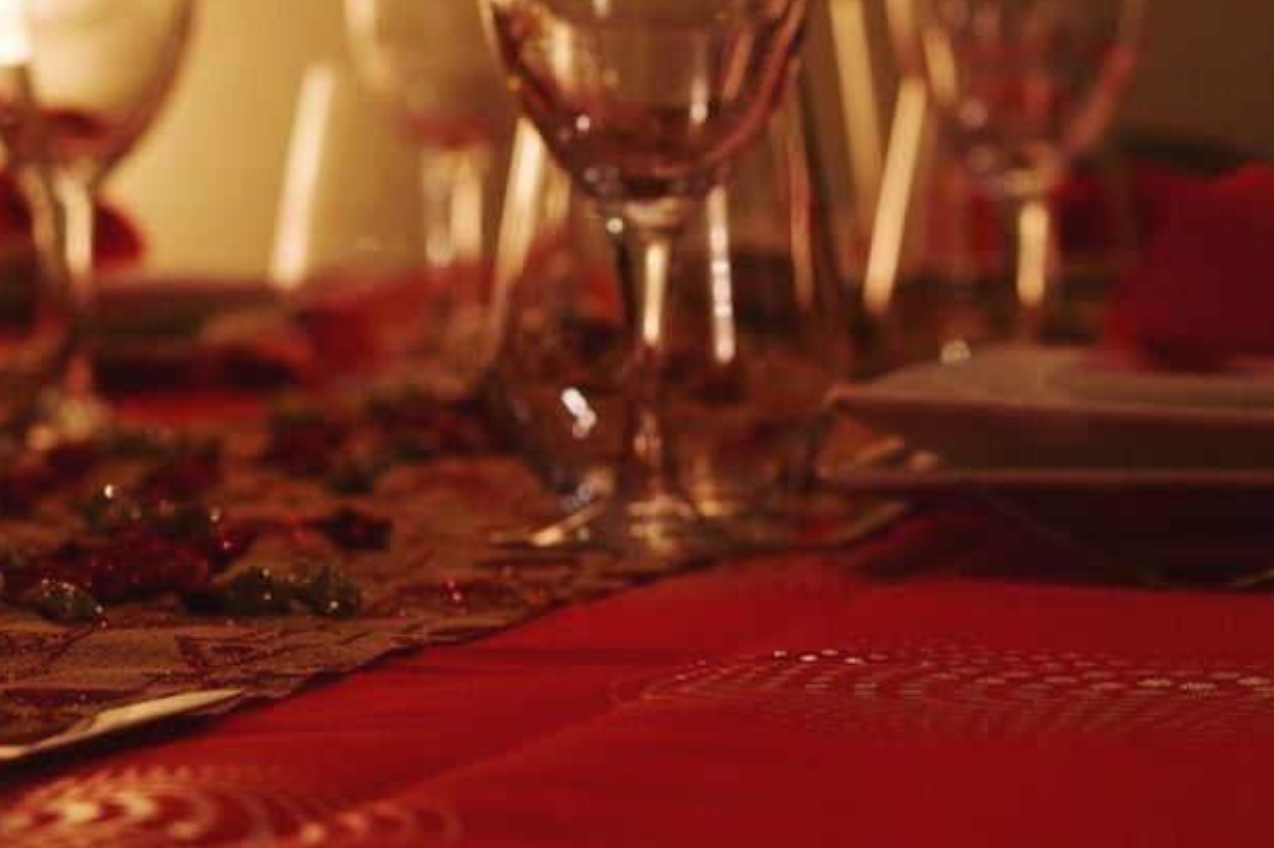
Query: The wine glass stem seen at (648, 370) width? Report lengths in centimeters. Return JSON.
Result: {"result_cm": 0.8}
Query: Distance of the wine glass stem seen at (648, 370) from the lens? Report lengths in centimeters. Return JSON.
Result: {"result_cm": 106.8}
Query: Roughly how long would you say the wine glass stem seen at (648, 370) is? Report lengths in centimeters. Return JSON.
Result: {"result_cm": 6.0}
